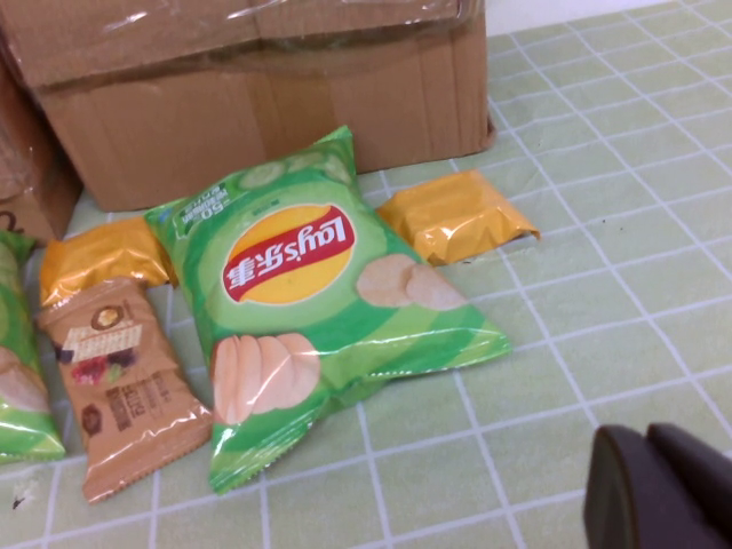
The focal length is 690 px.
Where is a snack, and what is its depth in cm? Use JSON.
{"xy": [295, 279], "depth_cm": 31.7}
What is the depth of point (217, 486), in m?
0.287
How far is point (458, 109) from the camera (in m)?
0.440
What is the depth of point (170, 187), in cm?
47.4
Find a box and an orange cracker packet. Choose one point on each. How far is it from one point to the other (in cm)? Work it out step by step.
Box: at (158, 109), depth ≈ 43.0 cm
Orange cracker packet: at (453, 217), depth ≈ 37.8 cm
Gap in the image plane ≈ 19.0 cm
Depth gap = 43.0 − 37.8 = 5.2 cm
Straight-line distance = √(gap in the image plane² + depth gap²) = √(19.0² + 5.2²) = 19.7 cm
